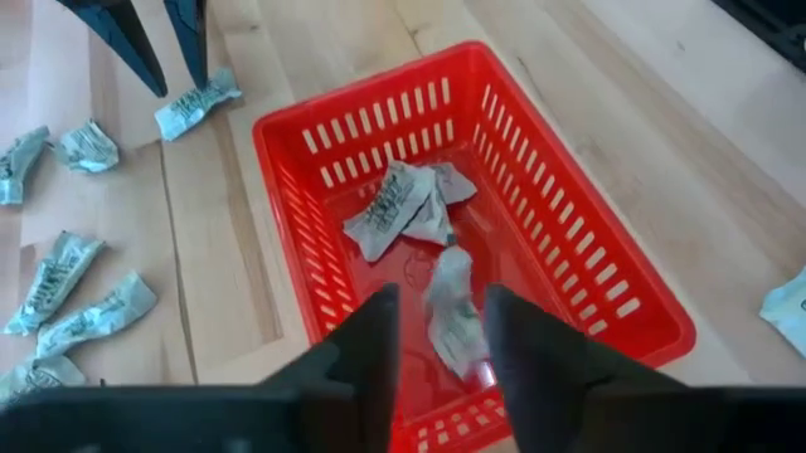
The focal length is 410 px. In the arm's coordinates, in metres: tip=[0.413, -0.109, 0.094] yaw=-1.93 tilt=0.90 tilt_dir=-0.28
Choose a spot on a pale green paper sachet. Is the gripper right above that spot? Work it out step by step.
Pale green paper sachet: pixel (451, 306)
Going straight down, the gripper lands at: (449, 367)
Offset right in the picture ≈ 0.003 m
Offset up in the picture ≈ 0.026 m
Picture right, in the arm's axes = (cos(yaw), sin(yaw)) = (cos(-1.93), sin(-1.93)) = (-0.352, -0.936)
Picture up, in the arm's axes = (-sin(yaw), cos(yaw)) = (0.936, -0.352)
Move = offset right * picture right + offset up * picture up = 0.003 * (-0.352, -0.936) + 0.026 * (0.936, -0.352) = (0.023, -0.012) m
Target = tip + move = (0.413, -0.109) + (0.023, -0.012) = (0.436, -0.121) m
Length of the move = sqrt(0.023^2 + (-0.012)^2) = 0.026 m
Lined up (within 0.02 m)? 0.026 >= 0.02, so no
